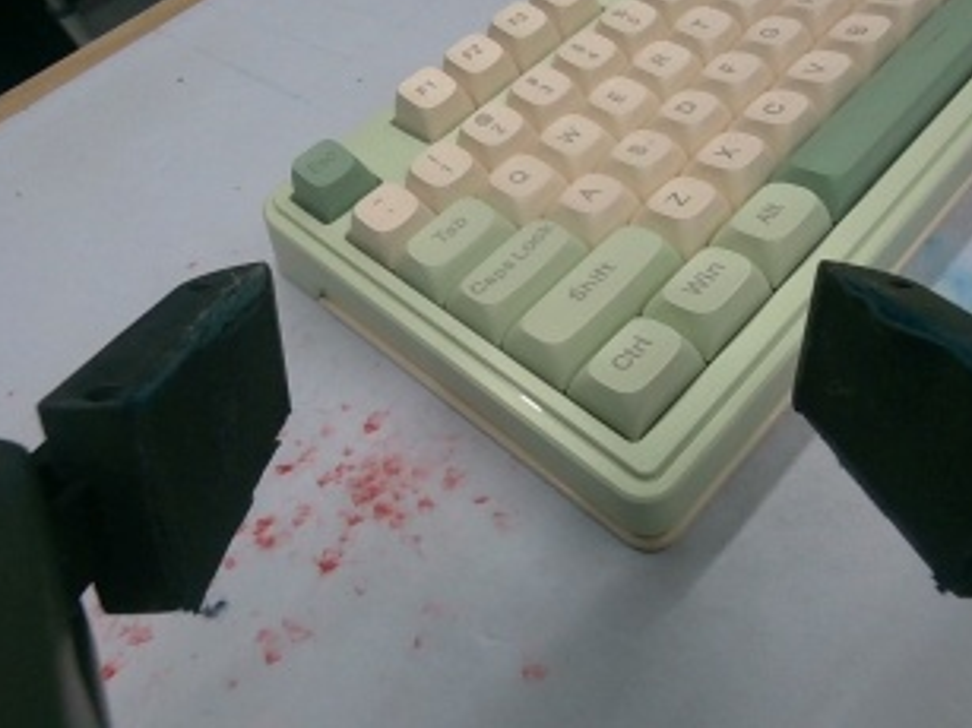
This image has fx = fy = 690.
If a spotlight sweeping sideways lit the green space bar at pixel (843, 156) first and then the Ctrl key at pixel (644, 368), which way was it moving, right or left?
left

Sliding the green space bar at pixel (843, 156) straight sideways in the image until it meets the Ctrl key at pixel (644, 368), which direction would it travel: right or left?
left

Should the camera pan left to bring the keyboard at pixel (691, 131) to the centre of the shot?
no

